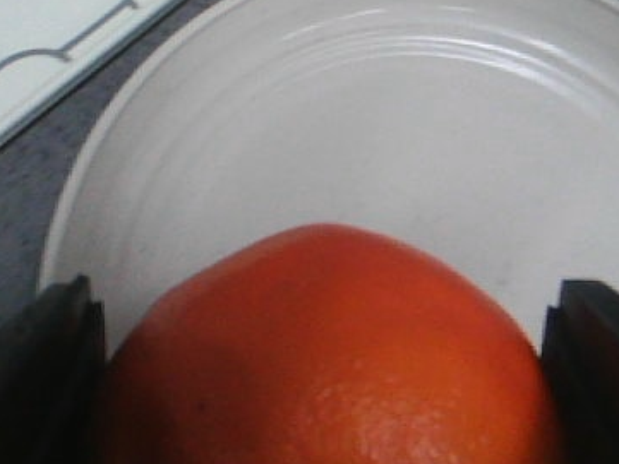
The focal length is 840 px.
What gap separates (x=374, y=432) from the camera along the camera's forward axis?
0.089 metres

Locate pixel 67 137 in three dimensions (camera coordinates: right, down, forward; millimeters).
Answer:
(-63, -25, 221)

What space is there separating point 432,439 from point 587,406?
0.023 meters

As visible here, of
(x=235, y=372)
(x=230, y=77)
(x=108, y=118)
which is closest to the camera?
(x=235, y=372)

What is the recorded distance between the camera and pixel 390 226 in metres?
0.220

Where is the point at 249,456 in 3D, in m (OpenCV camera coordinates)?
(-0.006, 0.023, 0.089)

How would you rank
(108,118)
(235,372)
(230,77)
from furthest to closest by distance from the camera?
(230,77)
(108,118)
(235,372)

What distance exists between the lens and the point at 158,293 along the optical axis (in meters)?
0.206

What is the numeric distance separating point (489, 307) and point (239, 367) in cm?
3.4

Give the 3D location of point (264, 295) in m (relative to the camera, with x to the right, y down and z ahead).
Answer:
(-0.005, 0.007, 0.099)

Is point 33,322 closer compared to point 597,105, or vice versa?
point 33,322

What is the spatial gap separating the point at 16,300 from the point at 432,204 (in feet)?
0.350

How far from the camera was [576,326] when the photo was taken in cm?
10.3

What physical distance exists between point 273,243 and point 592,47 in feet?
0.514

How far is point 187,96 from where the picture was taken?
21.7cm

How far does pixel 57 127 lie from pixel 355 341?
0.498 feet

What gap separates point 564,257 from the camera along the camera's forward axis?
0.741ft

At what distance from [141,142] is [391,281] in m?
0.124

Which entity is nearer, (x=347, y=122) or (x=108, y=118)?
(x=108, y=118)

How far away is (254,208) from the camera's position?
217 mm

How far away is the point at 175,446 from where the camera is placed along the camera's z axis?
0.092 metres

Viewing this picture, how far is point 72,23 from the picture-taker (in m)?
0.230
